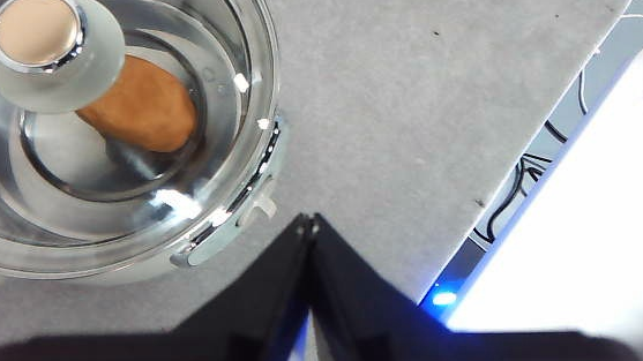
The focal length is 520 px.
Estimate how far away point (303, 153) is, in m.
0.461
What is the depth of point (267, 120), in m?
0.321
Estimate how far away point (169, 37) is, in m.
0.403
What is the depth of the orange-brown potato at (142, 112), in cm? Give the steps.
True span ≈ 5.5 cm
Endpoints: (121, 140), (171, 75)
Apparent span = √((171 - 121)² + (140 - 75)²) = 82 px
Depth = focal length × true span / apparent span = 520 × 5.5 / 82 = 34.9 cm
